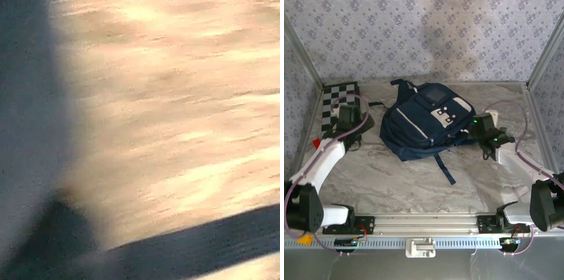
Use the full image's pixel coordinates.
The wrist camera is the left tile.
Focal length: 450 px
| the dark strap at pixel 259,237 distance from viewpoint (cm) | 21 |
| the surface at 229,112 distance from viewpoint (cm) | 23 |
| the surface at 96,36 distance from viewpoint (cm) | 24 |
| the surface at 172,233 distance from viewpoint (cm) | 21 |
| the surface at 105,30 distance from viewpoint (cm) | 24 |
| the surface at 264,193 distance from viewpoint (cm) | 22 |
